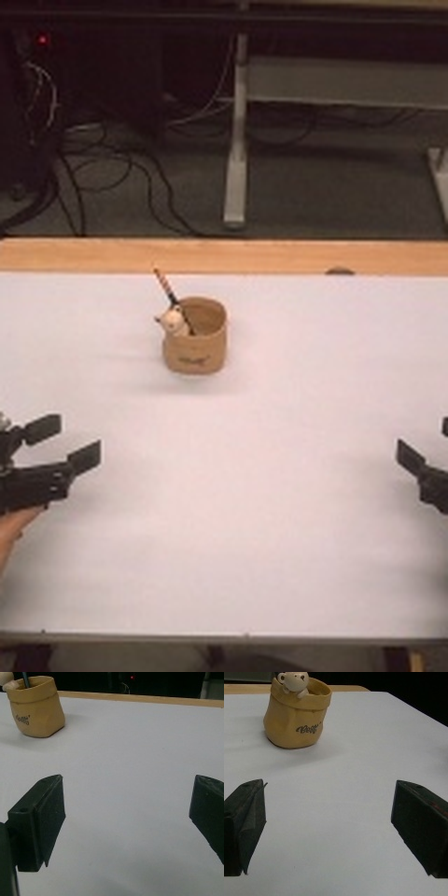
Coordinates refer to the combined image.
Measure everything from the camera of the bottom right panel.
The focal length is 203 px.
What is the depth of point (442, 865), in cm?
7.2
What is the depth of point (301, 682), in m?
0.22
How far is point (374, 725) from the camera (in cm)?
41.9
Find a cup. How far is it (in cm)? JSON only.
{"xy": [297, 715], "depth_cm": 25.0}
